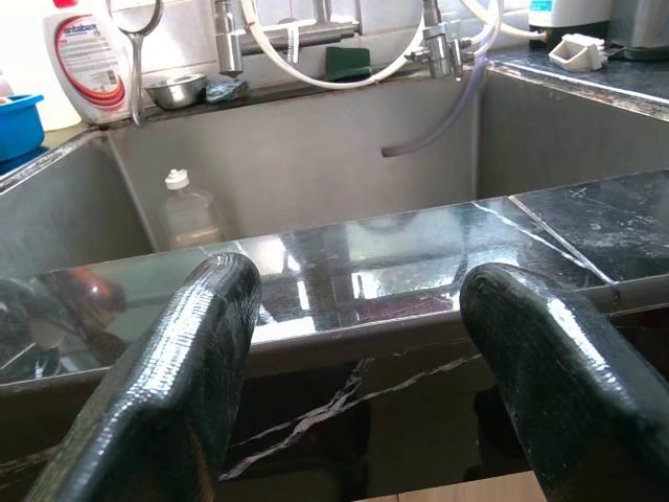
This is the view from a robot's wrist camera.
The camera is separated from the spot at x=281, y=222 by 659 millimetres.
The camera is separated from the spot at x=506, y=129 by 512 millimetres.
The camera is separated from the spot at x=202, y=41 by 572 millimetres.
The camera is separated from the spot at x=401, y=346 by 142 millimetres.
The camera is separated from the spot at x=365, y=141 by 606 millimetres.
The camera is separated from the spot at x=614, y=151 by 337 millimetres.
